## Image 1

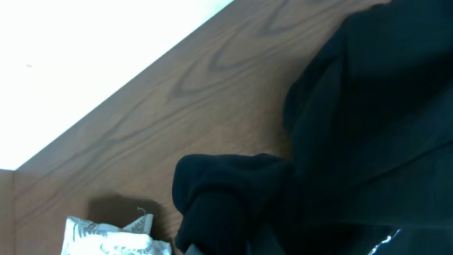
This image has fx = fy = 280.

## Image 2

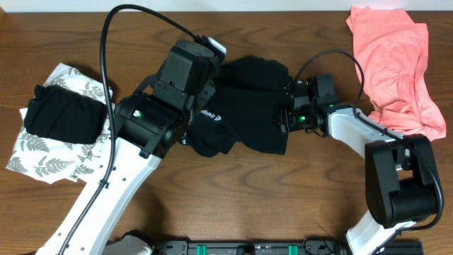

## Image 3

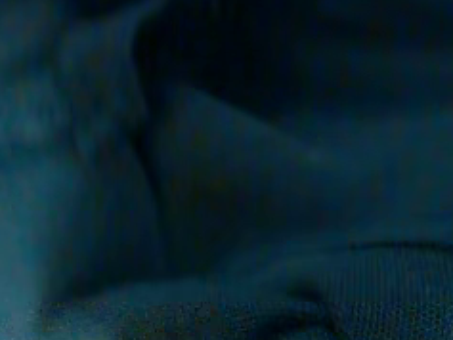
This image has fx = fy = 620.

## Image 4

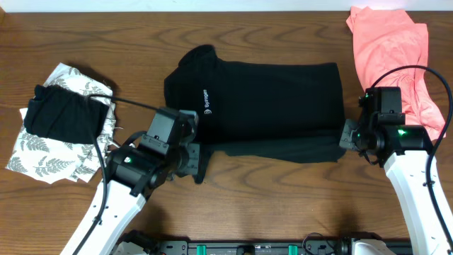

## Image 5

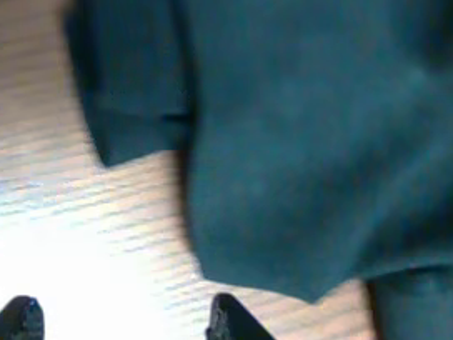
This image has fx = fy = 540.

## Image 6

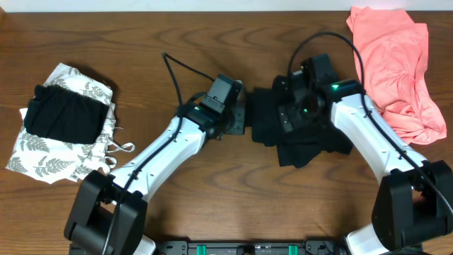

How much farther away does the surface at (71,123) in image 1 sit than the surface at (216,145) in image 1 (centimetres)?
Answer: roughly 19.2 centimetres
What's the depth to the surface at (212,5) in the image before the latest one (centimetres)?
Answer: roughly 18.8 centimetres
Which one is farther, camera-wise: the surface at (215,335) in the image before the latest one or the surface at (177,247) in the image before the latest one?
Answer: the surface at (177,247) in the image before the latest one
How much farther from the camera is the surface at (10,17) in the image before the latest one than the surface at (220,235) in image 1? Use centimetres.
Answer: 9.4 centimetres
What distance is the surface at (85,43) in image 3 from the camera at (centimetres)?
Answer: roughly 22.9 centimetres
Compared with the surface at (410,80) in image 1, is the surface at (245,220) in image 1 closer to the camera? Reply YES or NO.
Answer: YES
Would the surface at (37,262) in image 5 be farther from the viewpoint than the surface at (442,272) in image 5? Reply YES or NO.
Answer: NO
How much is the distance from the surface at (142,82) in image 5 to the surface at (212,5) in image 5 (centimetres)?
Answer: roughly 3.7 centimetres
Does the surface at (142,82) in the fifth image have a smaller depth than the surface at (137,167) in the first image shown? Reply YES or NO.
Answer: YES
